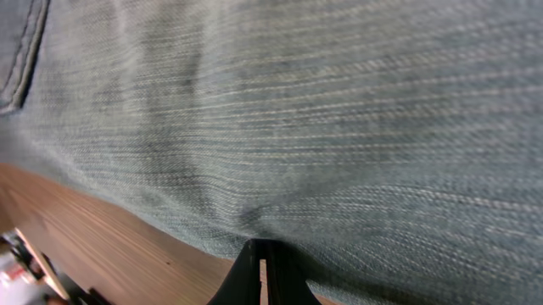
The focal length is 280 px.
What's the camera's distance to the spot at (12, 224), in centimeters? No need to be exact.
That's 63 centimeters.

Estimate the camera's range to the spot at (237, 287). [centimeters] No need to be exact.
It's about 6 centimeters away.

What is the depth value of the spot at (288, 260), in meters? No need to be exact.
I'd say 0.07 meters.

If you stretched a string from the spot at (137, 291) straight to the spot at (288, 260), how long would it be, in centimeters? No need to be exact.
~27 centimeters

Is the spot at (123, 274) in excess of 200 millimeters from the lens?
yes

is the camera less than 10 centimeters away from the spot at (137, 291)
no

